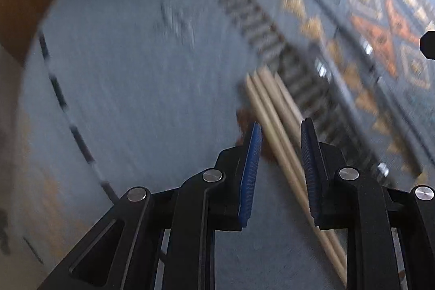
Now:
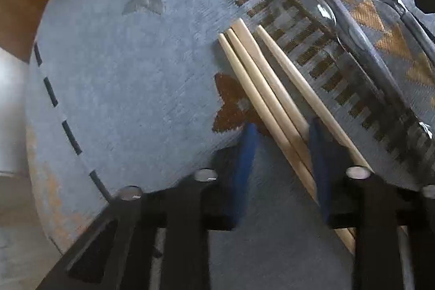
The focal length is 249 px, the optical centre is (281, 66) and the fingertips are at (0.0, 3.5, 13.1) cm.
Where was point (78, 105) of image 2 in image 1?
[94, 112]
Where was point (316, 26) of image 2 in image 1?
[314, 82]
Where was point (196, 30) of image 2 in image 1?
[222, 67]
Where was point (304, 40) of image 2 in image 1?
[305, 92]
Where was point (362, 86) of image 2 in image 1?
[343, 131]
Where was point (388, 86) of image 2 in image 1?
[361, 134]
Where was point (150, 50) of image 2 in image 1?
[178, 75]
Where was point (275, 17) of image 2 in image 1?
[286, 69]
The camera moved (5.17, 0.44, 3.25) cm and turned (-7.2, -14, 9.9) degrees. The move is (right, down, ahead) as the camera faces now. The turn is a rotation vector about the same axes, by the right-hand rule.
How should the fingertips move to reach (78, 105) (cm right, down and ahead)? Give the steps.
Same point in image 1: (94, 112)
Lens distortion: too large to triangulate
Depth by eye ≈ 12.1 cm
Right of the camera ≈ -13.3 cm
Down from the camera ≈ 2.5 cm
Offset = (right, down, depth) - fingertips = (-13.3, 2.5, 12.1) - (0.0, 3.5, 13.1) = (-13.3, -1.0, -1.0) cm
Between the fingers? no
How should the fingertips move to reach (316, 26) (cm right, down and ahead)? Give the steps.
Same point in image 1: (314, 82)
Lens distortion: small
Corrected for the turn = (314, 82) rotated by (7.2, 14, -9.9) degrees = (379, 39)
Disparity in x = 379 - 316 = 63 px
Pixels from centre = 379 - 281 = 98 px
Depth = (focal length * move right - pixels from centre * move ahead) / disparity = (249 * 5.17 - 98 * 3.25) / 63 = (1287.33 - 318.5) / 63 = 968.83 / 63 = 15.4 cm
Right of the camera = (x - centre x) * depth / focal length = (316 - 281) * 15.4 / 249 = 2.2 cm
Down from the camera = (y - centre y) * depth / focal length = (26 - 66) * 15.4 / 249 = -2.5 cm
Offset = (right, down, depth) - fingertips = (2.2, -2.5, 15.4) - (0.0, 3.5, 13.1) = (2.2, -6.0, 2.3) cm
Between the fingers? no
